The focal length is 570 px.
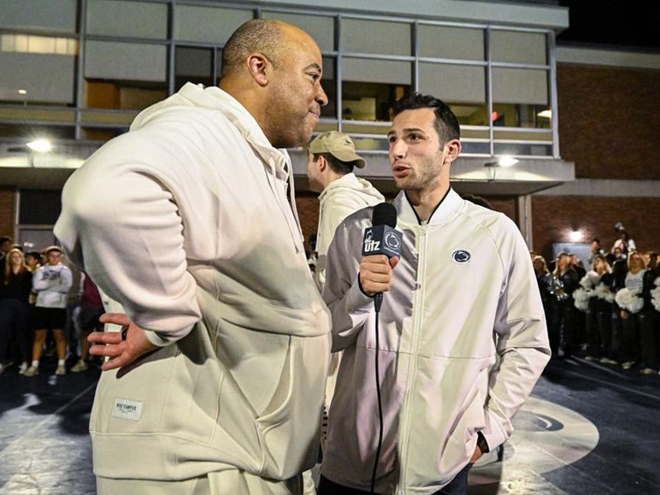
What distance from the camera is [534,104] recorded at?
56.6 feet

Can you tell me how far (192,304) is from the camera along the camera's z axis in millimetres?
1120

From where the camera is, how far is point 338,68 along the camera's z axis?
53.5ft

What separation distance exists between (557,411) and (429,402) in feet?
17.4

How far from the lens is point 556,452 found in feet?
16.3

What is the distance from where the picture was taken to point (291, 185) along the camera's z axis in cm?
162

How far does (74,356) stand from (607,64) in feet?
61.9

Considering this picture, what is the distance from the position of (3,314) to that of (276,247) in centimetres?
949

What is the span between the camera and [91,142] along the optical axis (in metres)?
14.7

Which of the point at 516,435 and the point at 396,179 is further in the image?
the point at 516,435

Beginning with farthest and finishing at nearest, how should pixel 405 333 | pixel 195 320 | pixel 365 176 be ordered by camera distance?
1. pixel 365 176
2. pixel 405 333
3. pixel 195 320

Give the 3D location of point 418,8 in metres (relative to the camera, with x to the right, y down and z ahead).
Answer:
(2.62, -7.05, 16.57)

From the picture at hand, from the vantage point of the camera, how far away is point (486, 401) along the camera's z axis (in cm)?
206

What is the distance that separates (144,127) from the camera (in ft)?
3.68

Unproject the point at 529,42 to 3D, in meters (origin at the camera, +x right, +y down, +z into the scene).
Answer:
(6.18, -6.36, 17.21)

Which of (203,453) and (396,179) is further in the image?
(396,179)

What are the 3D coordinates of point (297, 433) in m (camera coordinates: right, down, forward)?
(-0.07, 0.41, 1.28)

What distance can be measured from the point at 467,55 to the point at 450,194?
16.3 metres

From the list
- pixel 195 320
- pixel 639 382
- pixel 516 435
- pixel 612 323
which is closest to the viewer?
pixel 195 320

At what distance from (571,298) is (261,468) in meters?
11.2

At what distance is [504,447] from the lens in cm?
509

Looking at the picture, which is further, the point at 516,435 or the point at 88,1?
the point at 88,1

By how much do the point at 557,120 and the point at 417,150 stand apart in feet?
58.2
